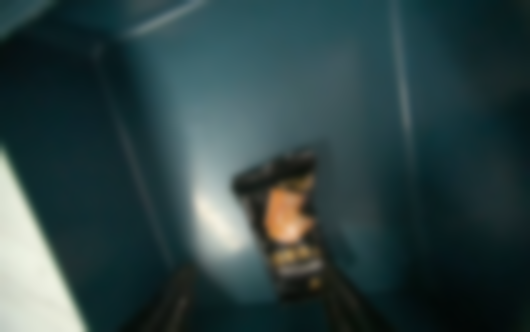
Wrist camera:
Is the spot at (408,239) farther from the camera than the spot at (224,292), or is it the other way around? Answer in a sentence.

My answer is the spot at (224,292).

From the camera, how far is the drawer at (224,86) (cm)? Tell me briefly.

Around 12.1 centimeters.

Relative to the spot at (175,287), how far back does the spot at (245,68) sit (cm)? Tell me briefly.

4.2 centimeters.

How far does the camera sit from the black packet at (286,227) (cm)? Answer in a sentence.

It's about 11.1 centimeters away.

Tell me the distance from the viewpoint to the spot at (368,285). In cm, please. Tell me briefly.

Estimated at 12.6 centimeters.

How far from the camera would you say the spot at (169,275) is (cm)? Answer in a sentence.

It's roughly 15.0 centimeters from the lens.

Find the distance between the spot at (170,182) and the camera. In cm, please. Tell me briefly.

About 13.8 centimeters.

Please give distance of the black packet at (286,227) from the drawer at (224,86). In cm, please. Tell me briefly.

Best guess: 9.2 centimeters.

